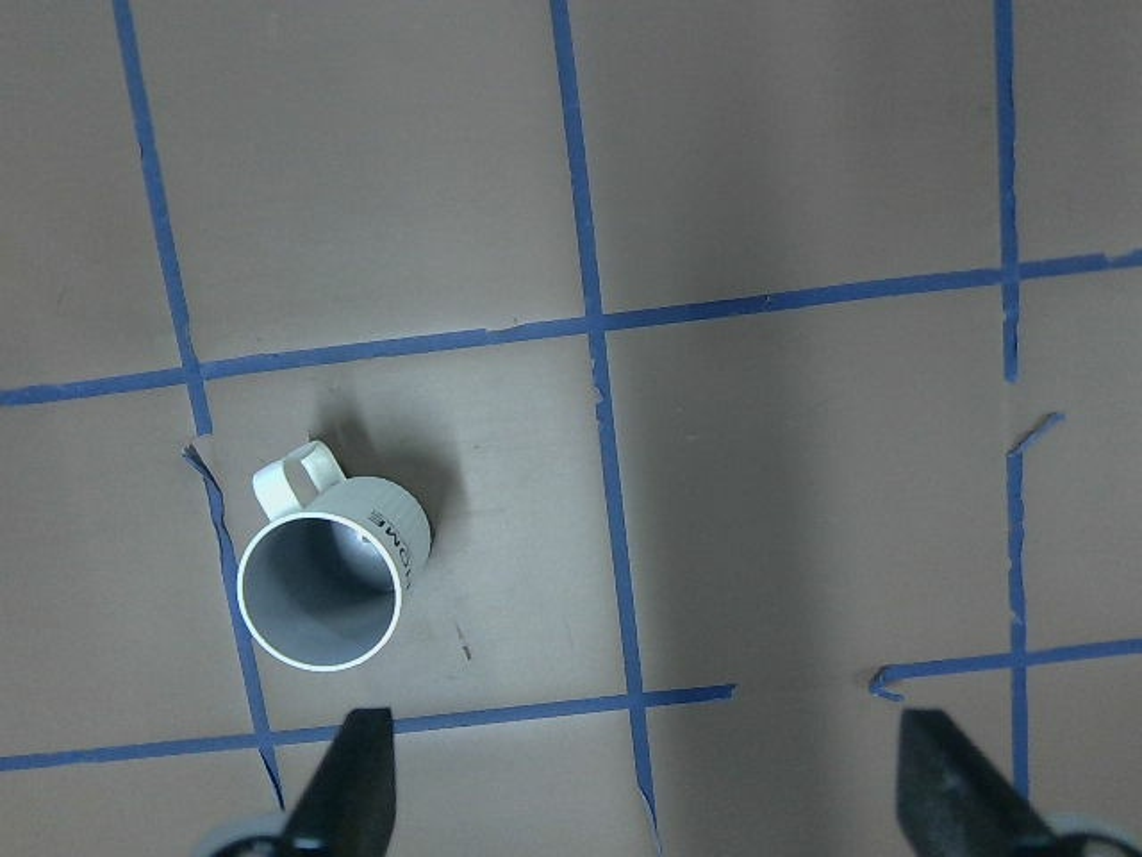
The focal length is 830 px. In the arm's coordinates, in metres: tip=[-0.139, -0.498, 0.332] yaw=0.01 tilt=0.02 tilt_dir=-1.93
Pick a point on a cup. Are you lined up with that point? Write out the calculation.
Cup: at (327, 572)
Where the gripper would land: (603, 454)
Offset right in the image ≈ -0.169 m
Offset up in the image ≈ -0.067 m
Image right, in the arm's axes = (cos(yaw), sin(yaw)) = (cos(0.01), sin(0.01)) = (1.000, 0.010)
Image up, in the arm's axes = (-sin(yaw), cos(yaw)) = (-0.010, 1.000)
Move = offset right × image right + offset up × image up = -0.169 × (1.000, 0.010) + (-0.067) × (-0.010, 1.000) = (-0.168, -0.069) m
Target = tip + move = (-0.139, -0.498) + (-0.168, -0.069) = (-0.307, -0.567) m
Length of the move = √((-0.168)² + (-0.069)²) = 0.182 m
Lined up (within 0.02 m)? 0.182 ≥ 0.02, so no
